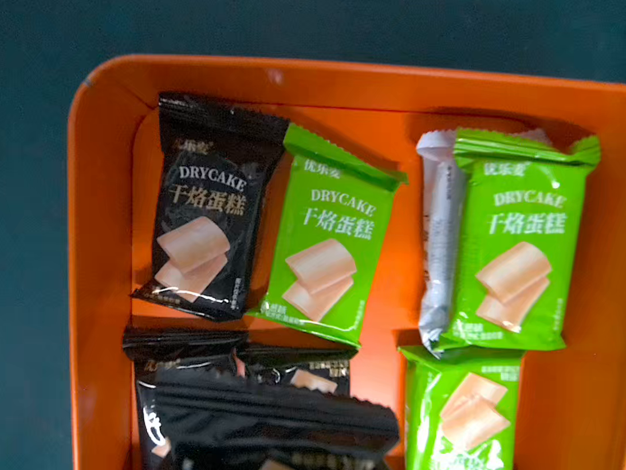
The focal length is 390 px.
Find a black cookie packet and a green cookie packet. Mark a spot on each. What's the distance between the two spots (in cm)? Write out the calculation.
Black cookie packet: at (168, 353), depth: about 16.4 cm
Green cookie packet: at (335, 214), depth: about 15.3 cm
Offset across the image: about 8.8 cm
Depth offset = 16.4 - 15.3 = 1.1 cm
Straight-line distance = sqrt(offset across the image^2 + depth offset^2) = sqrt(8.8^2 + 1.1^2) = 8.9 cm
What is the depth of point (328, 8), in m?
0.158
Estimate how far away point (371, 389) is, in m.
0.176
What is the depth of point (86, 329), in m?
0.131
